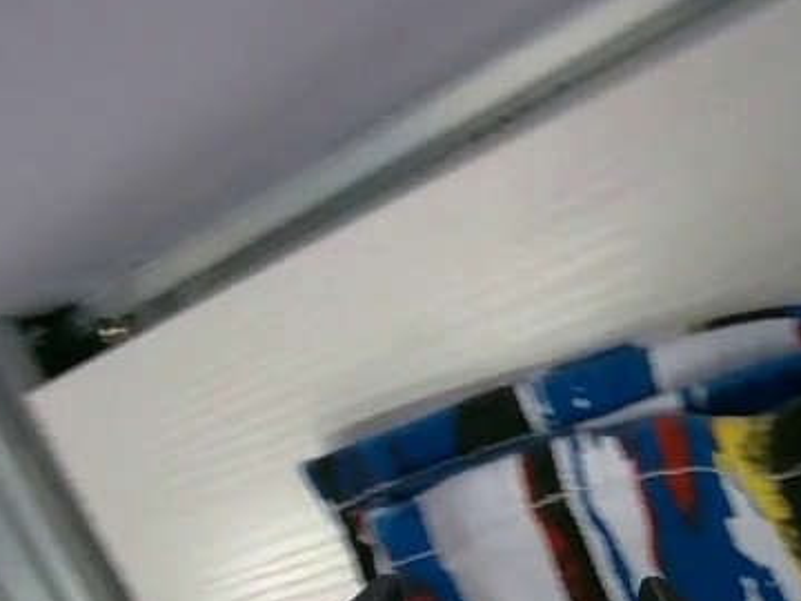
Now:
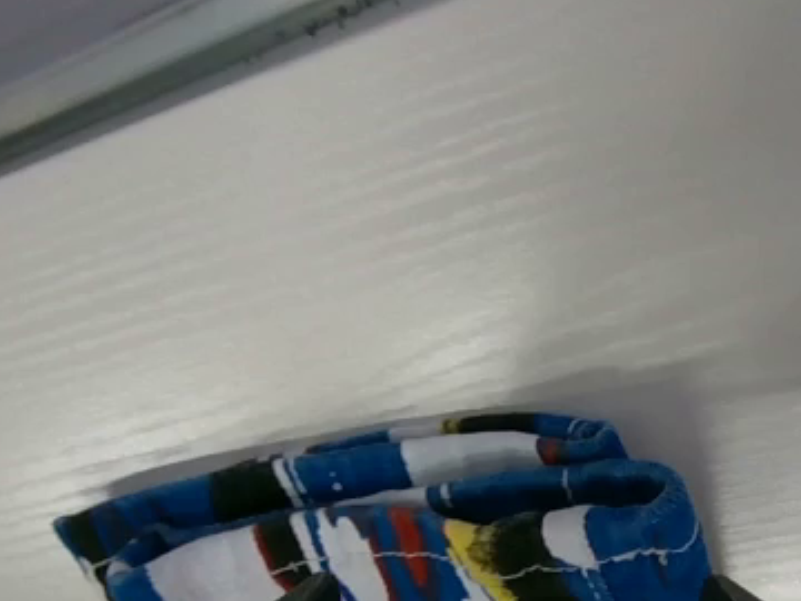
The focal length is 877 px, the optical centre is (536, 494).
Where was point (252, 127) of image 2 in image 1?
[453, 215]
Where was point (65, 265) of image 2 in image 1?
[291, 354]
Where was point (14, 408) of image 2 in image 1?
[244, 485]
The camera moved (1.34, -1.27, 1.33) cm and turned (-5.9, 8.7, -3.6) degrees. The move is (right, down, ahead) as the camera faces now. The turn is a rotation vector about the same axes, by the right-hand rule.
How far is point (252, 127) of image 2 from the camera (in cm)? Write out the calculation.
Match in image 1: (453, 215)
Lens distortion: small
Without the rotation = (453, 215) rotated by (5.9, -8.7, 3.6) degrees = (331, 94)
Shift in x = 331 - 252 = 79 px
Pixels from centre = 331 - 536 = -205 px
Depth = (focal length * move right - pixels from centre * move ahead) / shift = (877 * 1.34 - (-205) * 1.33) / 79 = (1175.18 - (-272.65)) / 79 = 1447.83 / 79 = 18.3 cm
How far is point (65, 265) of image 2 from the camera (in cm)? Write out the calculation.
Match in image 1: (291, 354)
Lens distortion: small
Without the rotation = (291, 354) rotated by (5.9, -8.7, 3.6) degrees = (145, 228)
Shift in x = 145 - 65 = 80 px
Pixels from centre = 145 - 536 = -391 px
Depth = (focal length * move right - pixels from centre * move ahead) / shift = (877 * 1.34 - (-391) * 1.33) / 80 = (1175.18 - (-520.03)) / 80 = 1695.21 / 80 = 21.2 cm
